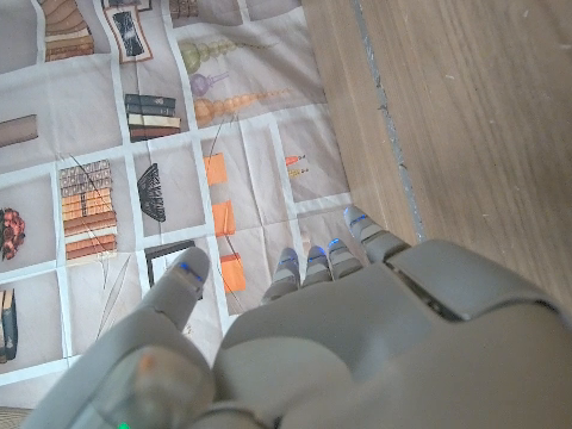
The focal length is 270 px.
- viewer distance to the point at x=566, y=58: 9.4 centimeters
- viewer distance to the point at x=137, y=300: 50.7 centimeters
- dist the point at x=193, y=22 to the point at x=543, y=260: 68.1 centimeters
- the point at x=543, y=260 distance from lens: 12.1 centimeters
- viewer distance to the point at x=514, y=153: 12.6 centimeters
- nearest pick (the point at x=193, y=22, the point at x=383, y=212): the point at x=383, y=212
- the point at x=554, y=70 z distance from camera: 10.0 centimeters
